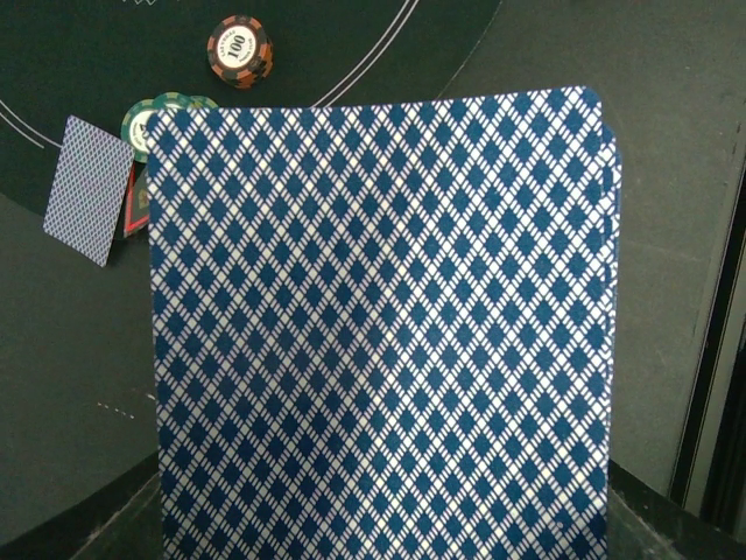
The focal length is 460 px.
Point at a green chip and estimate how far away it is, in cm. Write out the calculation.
Position in the image: (171, 99)
Edges: (155, 99), (190, 101)
Apparent size = sqrt((190 - 155)^2 + (101 - 99)^2) = 35 px
Physical size: about 2.3 cm
Depth = focal length * physical size / apparent size = 460 * 2.3 / 35 = 30.2 cm
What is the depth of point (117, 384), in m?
0.310
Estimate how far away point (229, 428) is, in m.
0.076
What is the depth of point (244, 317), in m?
0.075
